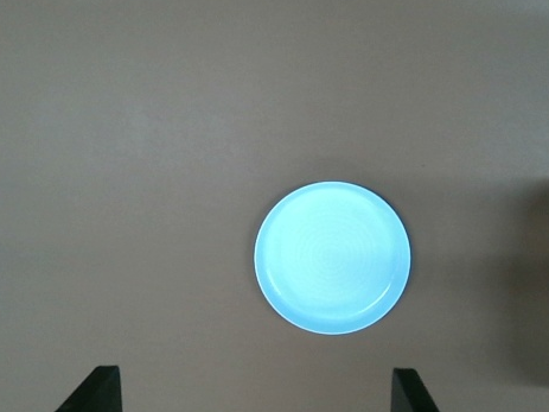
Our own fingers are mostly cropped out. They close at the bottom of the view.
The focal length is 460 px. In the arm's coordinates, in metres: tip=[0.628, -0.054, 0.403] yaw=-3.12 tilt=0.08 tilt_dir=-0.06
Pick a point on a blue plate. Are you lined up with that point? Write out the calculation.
Blue plate: pixel (332, 247)
Where the gripper would land: (301, 243)
Offset right in the image ~ 0.037 m
Offset up in the image ~ -0.006 m
Image right, in the arm's axes = (cos(yaw), sin(yaw)) = (cos(-3.12), sin(-3.12)) = (-1.000, -0.022)
Image up, in the arm's axes = (-sin(yaw), cos(yaw)) = (0.022, -1.000)
Move = offset right * image right + offset up * image up = 0.037 * (-1.000, -0.022) + (-0.006) * (0.022, -1.000) = (-0.037, 0.005) m
New position = tip + move = (0.628, -0.054) + (-0.037, 0.005) = (0.591, -0.049) m
Length of the move = sqrt((-0.037)**2 + 0.005**2) = 0.037 m
Lined up (within 0.02 m)? 0.037 >= 0.02, so no
